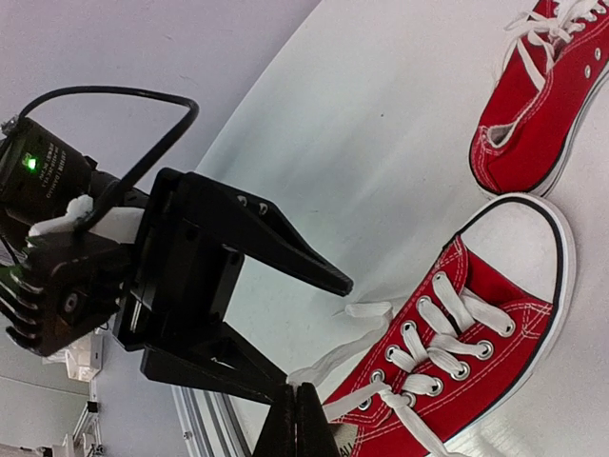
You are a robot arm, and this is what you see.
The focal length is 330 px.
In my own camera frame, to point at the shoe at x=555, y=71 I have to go up.
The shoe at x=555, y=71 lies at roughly 5.2 in from the camera.
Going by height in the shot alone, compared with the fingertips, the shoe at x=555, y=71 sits higher.
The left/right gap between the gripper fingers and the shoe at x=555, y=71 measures 5.7 in to the right.
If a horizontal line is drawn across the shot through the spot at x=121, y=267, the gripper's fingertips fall below it.
